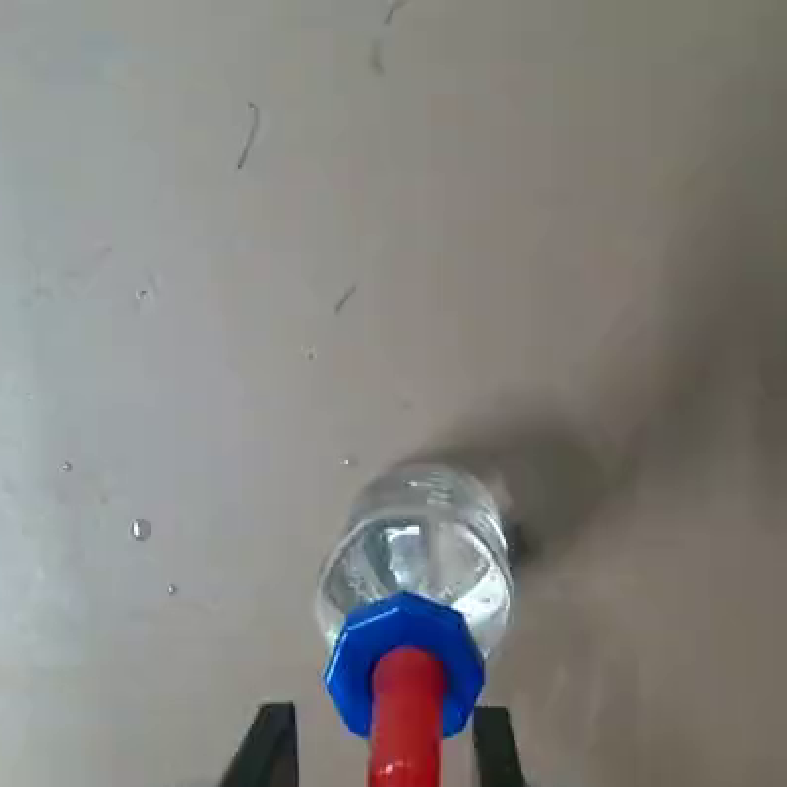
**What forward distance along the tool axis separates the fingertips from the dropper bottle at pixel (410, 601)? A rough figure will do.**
0.02 m

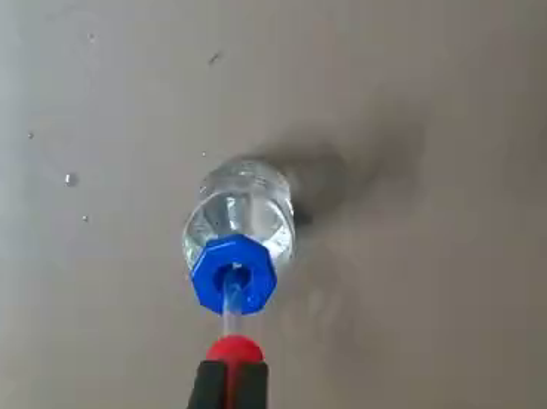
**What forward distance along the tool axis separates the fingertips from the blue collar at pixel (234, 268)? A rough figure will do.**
0.09 m

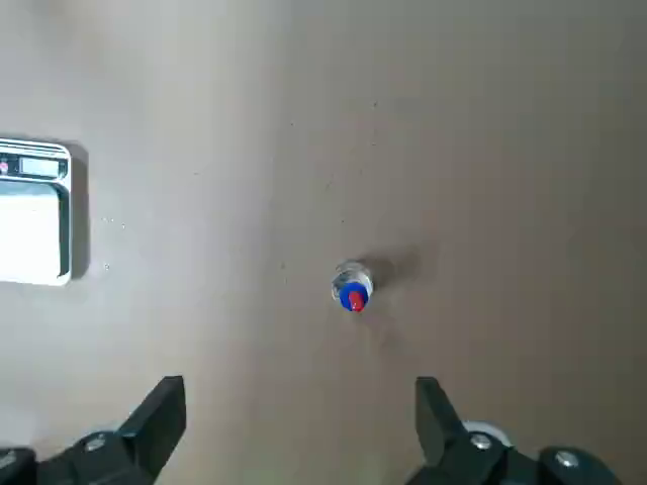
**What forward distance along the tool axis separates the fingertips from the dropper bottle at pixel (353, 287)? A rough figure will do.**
0.32 m

